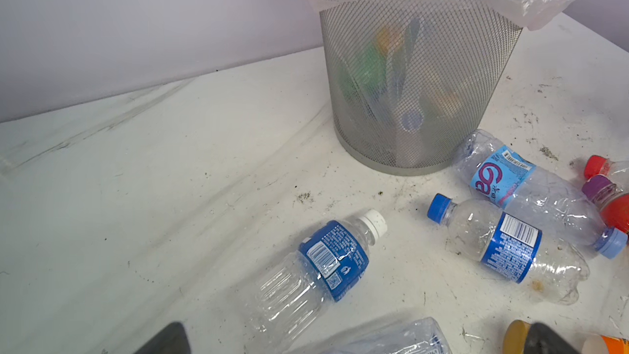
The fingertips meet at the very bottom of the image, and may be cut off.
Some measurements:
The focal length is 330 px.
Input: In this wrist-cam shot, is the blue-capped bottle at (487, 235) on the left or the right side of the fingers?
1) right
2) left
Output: 1)
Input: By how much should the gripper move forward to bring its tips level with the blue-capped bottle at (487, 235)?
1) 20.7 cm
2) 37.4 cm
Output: 1)
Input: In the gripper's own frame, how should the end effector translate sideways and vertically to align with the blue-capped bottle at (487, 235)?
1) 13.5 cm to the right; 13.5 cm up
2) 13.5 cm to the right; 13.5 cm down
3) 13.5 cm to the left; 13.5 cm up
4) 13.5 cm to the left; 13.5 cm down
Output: 2)
